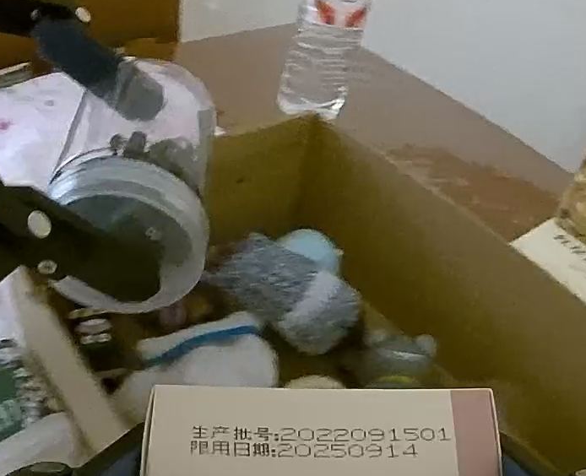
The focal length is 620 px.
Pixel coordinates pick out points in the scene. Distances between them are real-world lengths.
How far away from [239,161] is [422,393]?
0.267 meters

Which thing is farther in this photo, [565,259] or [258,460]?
[565,259]

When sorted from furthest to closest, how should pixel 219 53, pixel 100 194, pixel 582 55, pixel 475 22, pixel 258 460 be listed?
pixel 475 22, pixel 582 55, pixel 219 53, pixel 100 194, pixel 258 460

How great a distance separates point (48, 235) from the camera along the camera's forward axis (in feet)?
0.464

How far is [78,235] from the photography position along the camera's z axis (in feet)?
0.497

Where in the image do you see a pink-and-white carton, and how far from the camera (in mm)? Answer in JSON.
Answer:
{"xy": [320, 453], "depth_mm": 114}

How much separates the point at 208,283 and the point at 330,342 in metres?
0.076

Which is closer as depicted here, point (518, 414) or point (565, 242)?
point (518, 414)

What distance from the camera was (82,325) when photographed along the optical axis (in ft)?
0.996

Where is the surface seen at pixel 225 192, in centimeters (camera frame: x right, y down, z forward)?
(-4.1, -2.8, 37.9)

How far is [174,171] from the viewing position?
0.610 ft

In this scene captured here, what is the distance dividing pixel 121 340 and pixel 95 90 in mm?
144

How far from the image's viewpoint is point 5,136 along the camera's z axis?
0.501 meters

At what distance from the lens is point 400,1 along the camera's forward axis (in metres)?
1.466

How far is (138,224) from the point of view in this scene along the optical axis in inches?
6.83

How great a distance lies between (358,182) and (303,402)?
0.273 meters

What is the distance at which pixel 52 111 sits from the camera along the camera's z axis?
1.757ft

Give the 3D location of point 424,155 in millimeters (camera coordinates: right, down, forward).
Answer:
(124, -80, 590)
